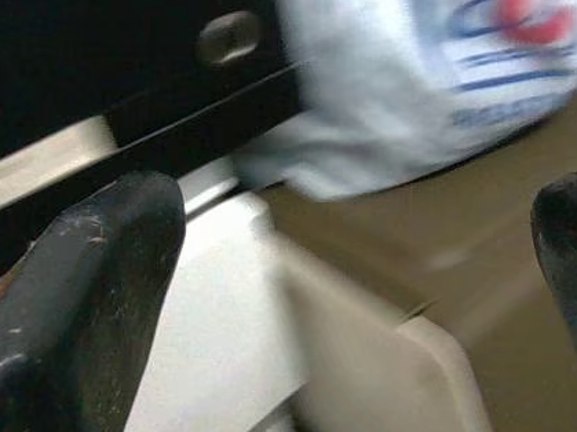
Q1. Which of the two, the point at (185, 128) or the white plastic bag at (444, 48), is further from the camera?
A1. white plastic bag at (444, 48)

Q2. For this image, is the point at (526, 134) less than 260 mm away from the camera? (Y/N)
A2. N.

Q3. Compare the depth of the point at (223, 306) and the point at (415, 396); which is closer to the camera?
A3. point at (415, 396)

Q4. Depth of the point at (79, 83) from the viewer? Answer in millimetres. Just the number.
A4. 258

Q5. distance camera the point at (298, 295)
Answer in millimetres. Just the number.
A5. 334

Q6. Give me the depth of the point at (265, 201). Answer in millimetres. Just the number.
A6. 380

Q7. From the point at (79, 83), how far is the white plastic bag at (444, 48)? Answer in millimetres. Just the number.
A7. 222

Q8. Can you measure the point at (185, 128) to the point at (223, 306)? Answer in millimetres. Just the number.
A8. 103

